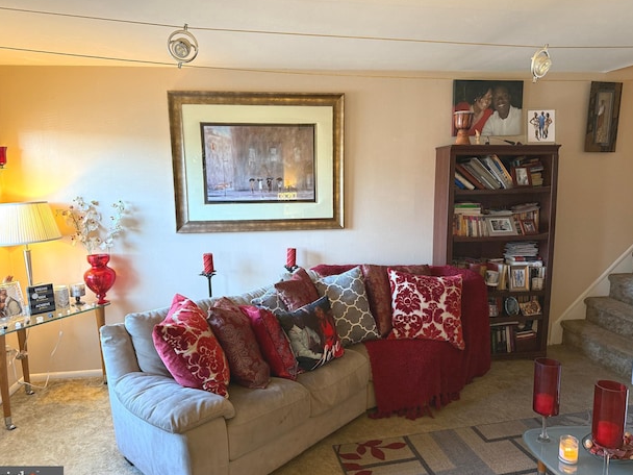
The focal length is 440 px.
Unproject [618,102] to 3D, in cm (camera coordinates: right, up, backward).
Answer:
(256, 114, -371)

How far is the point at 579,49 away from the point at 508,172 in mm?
951

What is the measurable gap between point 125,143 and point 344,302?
1991 mm

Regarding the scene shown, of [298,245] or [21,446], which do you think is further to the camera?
[298,245]

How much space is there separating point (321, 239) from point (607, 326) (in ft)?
8.44

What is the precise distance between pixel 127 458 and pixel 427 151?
2981mm

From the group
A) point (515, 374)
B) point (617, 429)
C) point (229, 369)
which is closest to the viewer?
point (617, 429)

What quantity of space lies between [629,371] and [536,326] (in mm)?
681

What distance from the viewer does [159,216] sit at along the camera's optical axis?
3.34 m

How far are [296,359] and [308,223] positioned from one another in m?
1.35

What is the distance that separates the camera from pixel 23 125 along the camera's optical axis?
123 inches

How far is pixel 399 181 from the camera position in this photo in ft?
11.8

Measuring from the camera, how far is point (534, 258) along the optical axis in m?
3.62

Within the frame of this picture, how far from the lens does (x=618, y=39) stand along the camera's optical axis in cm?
280

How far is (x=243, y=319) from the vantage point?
233cm

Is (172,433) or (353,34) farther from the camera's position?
(353,34)

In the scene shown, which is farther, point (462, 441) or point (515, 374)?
point (515, 374)

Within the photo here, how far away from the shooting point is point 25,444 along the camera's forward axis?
2.49 metres

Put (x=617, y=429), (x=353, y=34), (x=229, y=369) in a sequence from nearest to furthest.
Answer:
(x=617, y=429) → (x=229, y=369) → (x=353, y=34)

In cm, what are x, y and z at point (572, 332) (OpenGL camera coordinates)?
(225, -84, -383)

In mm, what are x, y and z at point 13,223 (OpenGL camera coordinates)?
(-1967, 91, -2819)

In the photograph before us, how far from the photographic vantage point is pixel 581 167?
3771 millimetres

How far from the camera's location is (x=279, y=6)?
2.18 metres
